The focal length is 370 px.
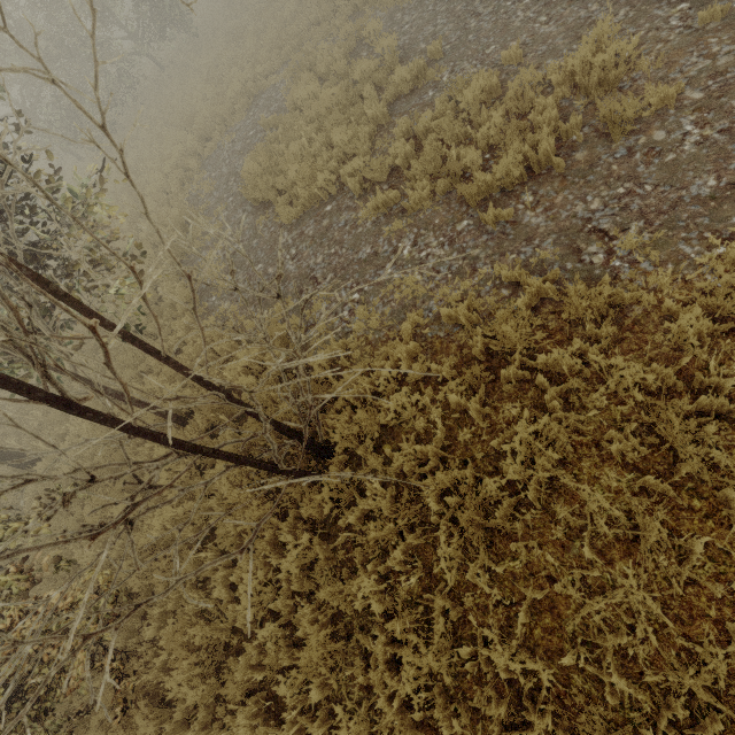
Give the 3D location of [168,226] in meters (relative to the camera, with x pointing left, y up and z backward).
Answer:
(6.15, 4.35, -11.35)

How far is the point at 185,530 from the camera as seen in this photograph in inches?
230

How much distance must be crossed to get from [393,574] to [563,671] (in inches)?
72.7

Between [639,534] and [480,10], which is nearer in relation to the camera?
[639,534]

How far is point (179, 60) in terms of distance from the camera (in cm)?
2231

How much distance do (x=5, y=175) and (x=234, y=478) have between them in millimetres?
5186

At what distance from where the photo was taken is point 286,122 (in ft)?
37.0

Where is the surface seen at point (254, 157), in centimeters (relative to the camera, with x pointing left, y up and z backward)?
(321, 594, -1042)

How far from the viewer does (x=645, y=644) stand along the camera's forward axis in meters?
3.15

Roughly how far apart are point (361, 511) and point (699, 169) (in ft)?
20.4

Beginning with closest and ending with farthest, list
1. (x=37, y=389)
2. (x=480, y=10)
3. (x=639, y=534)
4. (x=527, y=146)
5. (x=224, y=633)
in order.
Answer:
(x=37, y=389) < (x=639, y=534) < (x=224, y=633) < (x=527, y=146) < (x=480, y=10)

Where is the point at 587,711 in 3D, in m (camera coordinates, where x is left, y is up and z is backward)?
(-1.77, -2.77, -2.96)

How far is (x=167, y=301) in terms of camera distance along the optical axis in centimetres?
984

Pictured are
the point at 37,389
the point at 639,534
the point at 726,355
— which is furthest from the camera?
the point at 726,355

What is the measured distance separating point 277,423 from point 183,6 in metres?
26.3

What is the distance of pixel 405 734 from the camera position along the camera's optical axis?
11.7 feet

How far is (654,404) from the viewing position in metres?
3.89

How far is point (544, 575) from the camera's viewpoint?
3727 mm

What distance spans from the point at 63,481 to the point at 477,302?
382 inches

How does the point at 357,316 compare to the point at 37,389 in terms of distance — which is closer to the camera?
the point at 37,389

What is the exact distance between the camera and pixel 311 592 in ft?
15.9

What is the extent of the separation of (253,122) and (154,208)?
16.0 feet
